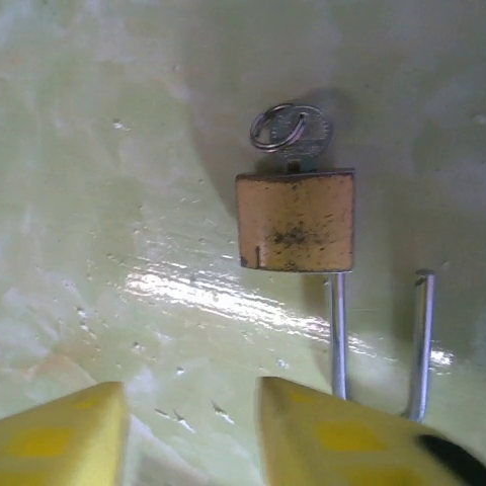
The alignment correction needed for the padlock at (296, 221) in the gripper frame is 2.6 centimetres to the right and 3.6 centimetres up.
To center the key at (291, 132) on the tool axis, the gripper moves 2.7 centimetres to the right and 5.5 centimetres up.
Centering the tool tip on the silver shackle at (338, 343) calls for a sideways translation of 4.4 centimetres to the right.
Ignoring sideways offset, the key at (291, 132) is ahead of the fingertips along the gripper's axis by 4.0 centimetres.
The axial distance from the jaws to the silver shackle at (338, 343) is 2.4 centimetres.
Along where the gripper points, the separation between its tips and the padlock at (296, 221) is 2.3 centimetres.
